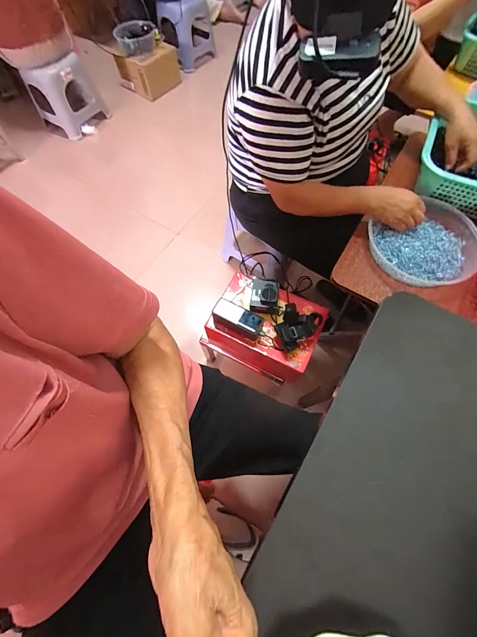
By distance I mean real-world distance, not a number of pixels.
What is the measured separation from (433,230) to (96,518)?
779 mm

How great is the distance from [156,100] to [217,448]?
2.466 meters

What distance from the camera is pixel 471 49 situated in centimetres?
86.7

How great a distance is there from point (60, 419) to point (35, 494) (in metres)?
0.062

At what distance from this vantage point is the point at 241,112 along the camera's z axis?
553 mm

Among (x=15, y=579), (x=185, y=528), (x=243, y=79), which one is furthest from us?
(x=243, y=79)

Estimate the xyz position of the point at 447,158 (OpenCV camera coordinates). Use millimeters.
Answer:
(486, -373, 637)

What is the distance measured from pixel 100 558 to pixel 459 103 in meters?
1.016

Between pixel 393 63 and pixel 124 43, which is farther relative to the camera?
pixel 124 43

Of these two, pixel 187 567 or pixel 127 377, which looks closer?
pixel 187 567

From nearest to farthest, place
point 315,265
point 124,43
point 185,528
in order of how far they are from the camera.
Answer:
point 185,528
point 315,265
point 124,43

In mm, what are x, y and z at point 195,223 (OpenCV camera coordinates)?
(-202, -448, 1287)

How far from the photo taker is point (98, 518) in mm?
287

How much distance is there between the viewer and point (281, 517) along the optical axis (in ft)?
0.777

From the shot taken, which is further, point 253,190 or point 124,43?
point 124,43

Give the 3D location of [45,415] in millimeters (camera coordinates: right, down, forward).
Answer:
(-127, 64, 180)

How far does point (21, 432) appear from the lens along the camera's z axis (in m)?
0.170

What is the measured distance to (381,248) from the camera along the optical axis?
1.945ft

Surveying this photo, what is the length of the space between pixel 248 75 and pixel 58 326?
576 millimetres

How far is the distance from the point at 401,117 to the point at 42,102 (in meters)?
2.045

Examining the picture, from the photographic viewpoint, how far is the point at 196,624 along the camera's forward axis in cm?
15.4

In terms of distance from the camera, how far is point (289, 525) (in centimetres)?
23.7

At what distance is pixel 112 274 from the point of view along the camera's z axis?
21.7 centimetres
